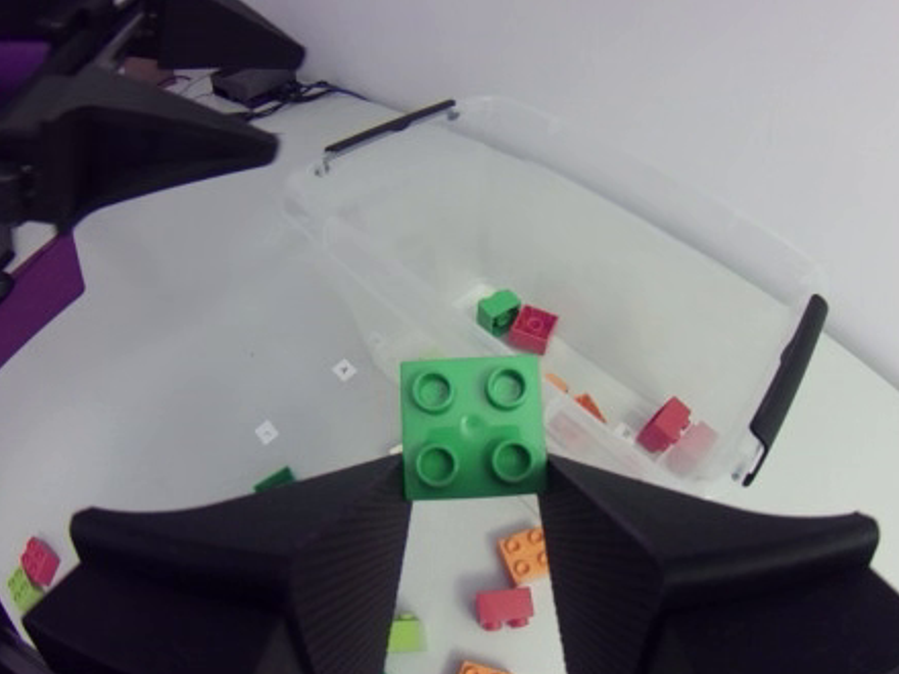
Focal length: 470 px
Ignore everything else; how wide is the green brick near 470,429, in cm?
That'd be about 3.0 centimetres.
